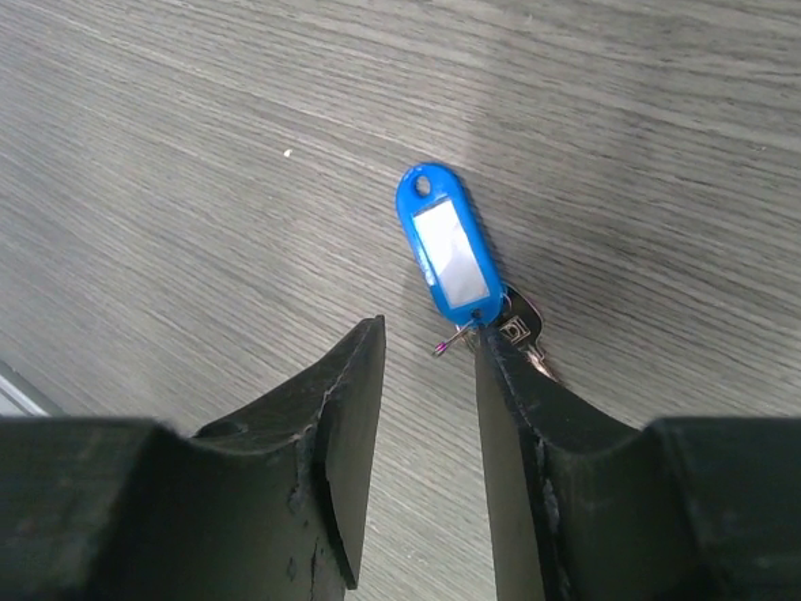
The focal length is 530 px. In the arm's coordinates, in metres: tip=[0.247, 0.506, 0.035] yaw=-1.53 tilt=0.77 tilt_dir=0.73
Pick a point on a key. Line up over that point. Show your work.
Key: pixel (526, 332)
Going straight down, the gripper lands at: (448, 324)
Offset right in the picture ≈ 0.024 m
Offset up in the picture ≈ 0.003 m
Picture right, in the arm's axes = (cos(yaw), sin(yaw)) = (cos(-1.53), sin(-1.53)) = (0.041, -0.999)
Picture up, in the arm's axes = (-sin(yaw), cos(yaw)) = (0.999, 0.041)
Move = offset right * picture right + offset up * picture up = 0.024 * (0.041, -0.999) + 0.003 * (0.999, 0.041) = (0.004, -0.024) m
Target = tip + move = (0.247, 0.506) + (0.004, -0.024) = (0.251, 0.482) m
Distance to move = sqrt(0.004^2 + (-0.024)^2) = 0.024 m
Lined up before the move (within 0.02 m)? 0.024 >= 0.02, so no
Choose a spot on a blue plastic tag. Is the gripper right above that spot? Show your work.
Blue plastic tag: pixel (446, 257)
Going straight down, the gripper lands at: (448, 324)
Offset right in the picture ≈ 0.001 m
Offset up in the picture ≈ 0.022 m
Picture right, in the arm's axes = (cos(yaw), sin(yaw)) = (cos(-1.53), sin(-1.53)) = (0.041, -0.999)
Picture up, in the arm's axes = (-sin(yaw), cos(yaw)) = (0.999, 0.041)
Move = offset right * picture right + offset up * picture up = 0.001 * (0.041, -0.999) + 0.022 * (0.999, 0.041) = (0.022, 0.000) m
Target = tip + move = (0.247, 0.506) + (0.022, 0.000) = (0.269, 0.506) m
Distance to move = sqrt(0.022^2 + 0.000^2) = 0.022 m
Lined up (within 0.02 m)? 0.022 >= 0.02, so no
